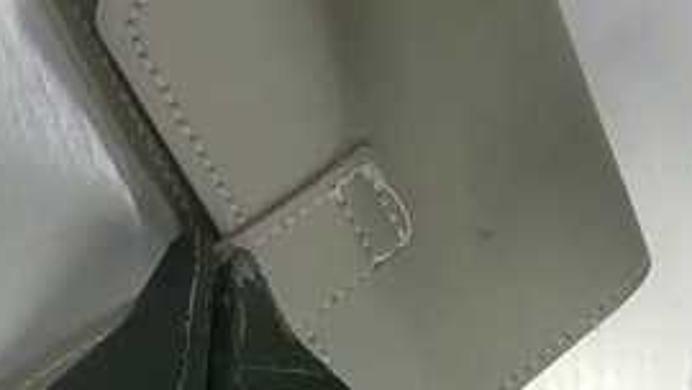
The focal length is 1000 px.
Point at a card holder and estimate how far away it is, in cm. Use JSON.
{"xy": [319, 39], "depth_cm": 14.7}
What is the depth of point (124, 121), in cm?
15.6
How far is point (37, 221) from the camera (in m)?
0.154
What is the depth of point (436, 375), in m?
0.165
